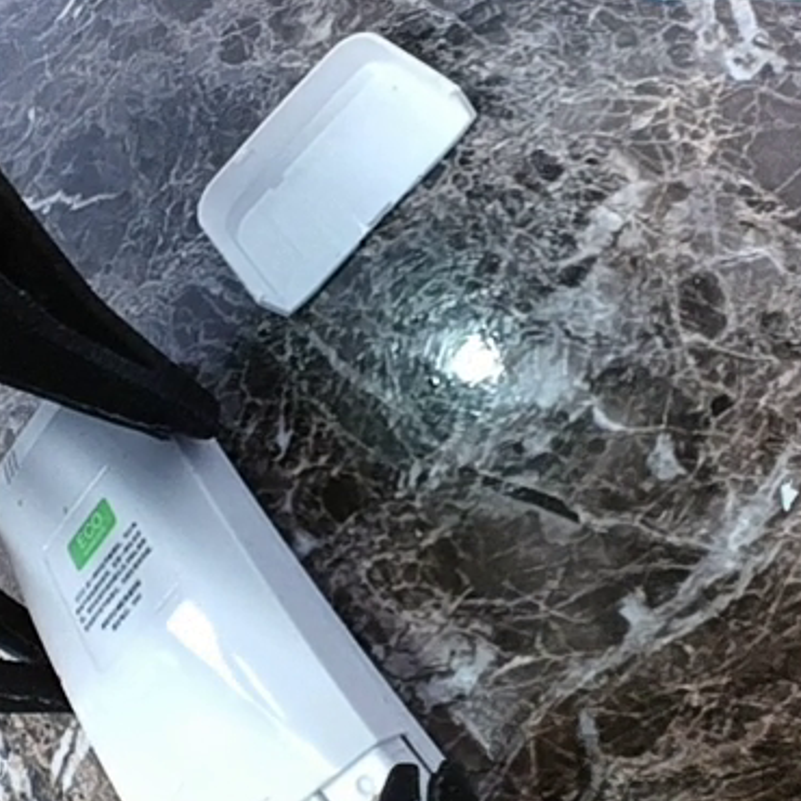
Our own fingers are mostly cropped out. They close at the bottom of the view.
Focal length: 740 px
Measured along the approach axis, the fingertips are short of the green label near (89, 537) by 47 millimeters.
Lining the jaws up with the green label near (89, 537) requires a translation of 65 millimeters to the left and 9 millimeters up.
